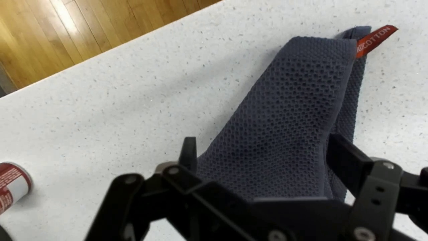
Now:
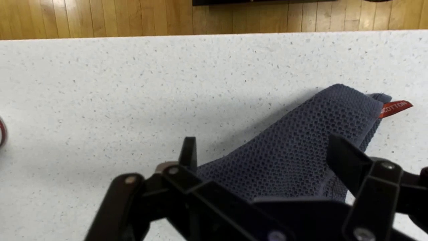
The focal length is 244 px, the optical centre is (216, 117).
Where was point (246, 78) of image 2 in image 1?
[203, 62]
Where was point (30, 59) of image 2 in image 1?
[17, 111]
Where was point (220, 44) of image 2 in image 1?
[164, 37]
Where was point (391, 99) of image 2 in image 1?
[371, 29]
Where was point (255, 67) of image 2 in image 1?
[208, 48]
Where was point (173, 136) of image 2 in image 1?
[160, 140]
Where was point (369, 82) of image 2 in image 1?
[339, 19]
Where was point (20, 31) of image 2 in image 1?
[43, 70]
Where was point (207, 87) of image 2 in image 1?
[170, 84]
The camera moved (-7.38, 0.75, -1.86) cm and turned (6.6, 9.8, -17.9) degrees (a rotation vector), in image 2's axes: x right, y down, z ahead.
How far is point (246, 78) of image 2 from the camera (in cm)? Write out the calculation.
Match in image 1: (203, 62)
Lens distortion: small
With the camera's turn undone = (203, 62) rotated by (-6.6, -9.8, 17.9) degrees = (175, 82)
Parallax in x = 175 - 246 = -71 px
Pixels from centre = 175 - 216 = -41 px
Depth = (focal length * move right - pixels from centre * move ahead) / parallax = (244 * (-7.38) - (-41) * (-1.86)) / (-71) = (-1800.72 - 76.26) / (-71) = -1876.98 / (-71) = 26.4 cm
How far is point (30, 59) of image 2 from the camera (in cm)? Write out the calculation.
Match in image 1: (17, 111)
Lens distortion: small
With the camera's turn undone = (17, 111) rotated by (-6.6, -9.8, 17.9) degrees = (-51, 62)
Parallax in x = -51 - 30 = -81 px
Pixels from centre = -51 - 216 = -267 px
Depth = (focal length * move right - pixels from centre * move ahead) / parallax = (244 * (-7.38) - (-267) * (-1.86)) / (-81) = (-1800.72 - 496.62) / (-81) = -2297.34 / (-81) = 28.4 cm
